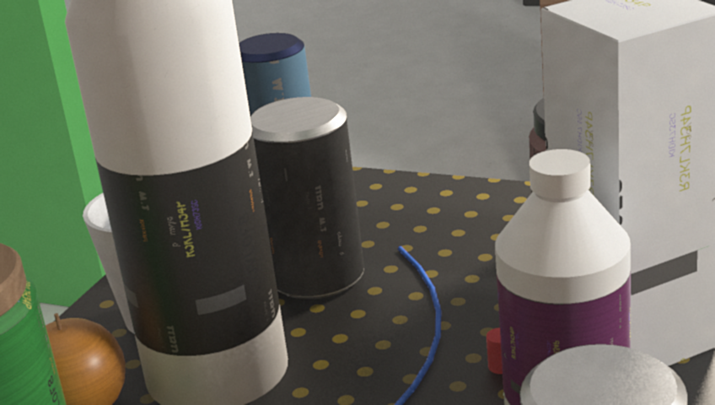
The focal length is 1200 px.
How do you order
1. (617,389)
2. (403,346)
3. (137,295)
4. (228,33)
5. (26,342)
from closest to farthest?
(617,389) < (26,342) < (228,33) < (137,295) < (403,346)

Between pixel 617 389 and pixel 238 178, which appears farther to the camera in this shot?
pixel 238 178

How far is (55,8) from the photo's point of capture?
5.981 ft

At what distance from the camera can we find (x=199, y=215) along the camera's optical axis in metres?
0.644

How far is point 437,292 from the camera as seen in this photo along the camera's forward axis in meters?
0.792

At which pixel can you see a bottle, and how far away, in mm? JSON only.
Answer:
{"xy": [560, 271], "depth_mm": 590}

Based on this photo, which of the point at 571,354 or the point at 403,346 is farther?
the point at 403,346

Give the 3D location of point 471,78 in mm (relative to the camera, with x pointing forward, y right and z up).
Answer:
(2829, 270, 292)

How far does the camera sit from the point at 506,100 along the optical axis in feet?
8.820

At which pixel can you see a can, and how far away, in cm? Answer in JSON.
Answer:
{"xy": [309, 196], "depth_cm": 76.2}

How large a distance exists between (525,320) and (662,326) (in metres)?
0.110

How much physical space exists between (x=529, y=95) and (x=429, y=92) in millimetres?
236

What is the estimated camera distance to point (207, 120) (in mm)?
626

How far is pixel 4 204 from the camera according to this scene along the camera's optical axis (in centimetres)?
201.3

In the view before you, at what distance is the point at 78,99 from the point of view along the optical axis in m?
1.897

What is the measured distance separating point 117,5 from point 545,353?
27.9 cm

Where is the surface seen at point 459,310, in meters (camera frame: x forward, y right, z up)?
(0.770, 0.066, -0.069)

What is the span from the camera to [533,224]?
0.600 meters

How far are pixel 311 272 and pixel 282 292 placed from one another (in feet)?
0.098
